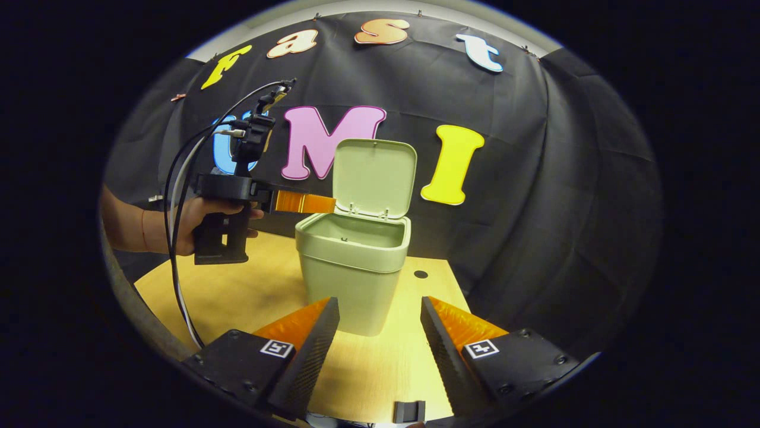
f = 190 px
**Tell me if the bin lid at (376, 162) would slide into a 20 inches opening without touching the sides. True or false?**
true

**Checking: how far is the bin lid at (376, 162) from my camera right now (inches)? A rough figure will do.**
16 inches

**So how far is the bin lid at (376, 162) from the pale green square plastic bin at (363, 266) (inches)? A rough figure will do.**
11 inches

